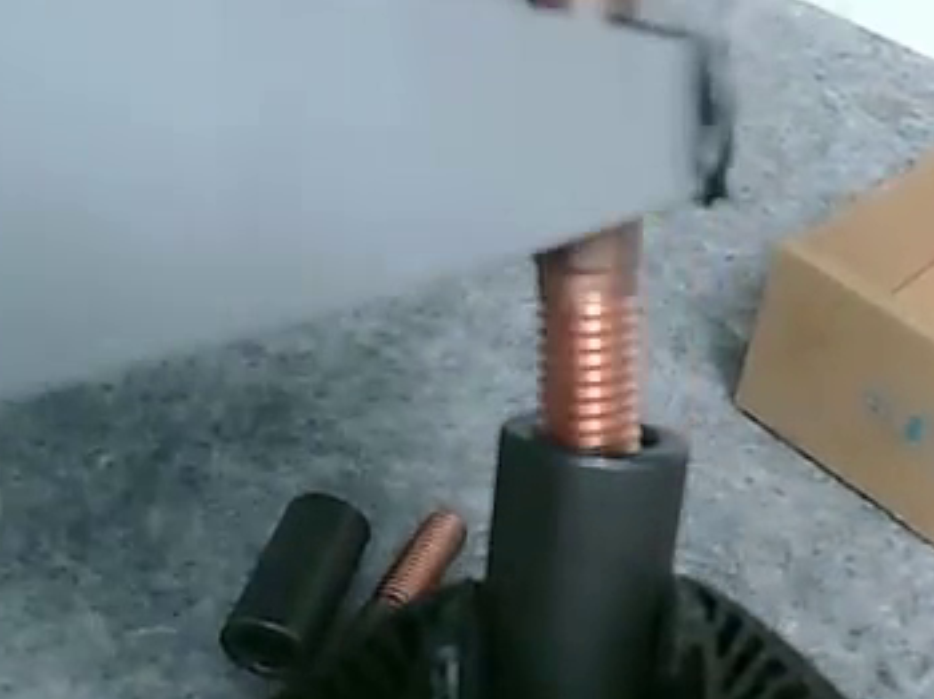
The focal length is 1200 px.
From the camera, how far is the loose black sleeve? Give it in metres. 0.229 metres.
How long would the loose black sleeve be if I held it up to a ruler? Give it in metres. 0.037 metres.
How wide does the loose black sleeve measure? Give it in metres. 0.018 metres.
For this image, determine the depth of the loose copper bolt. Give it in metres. 0.246 metres.
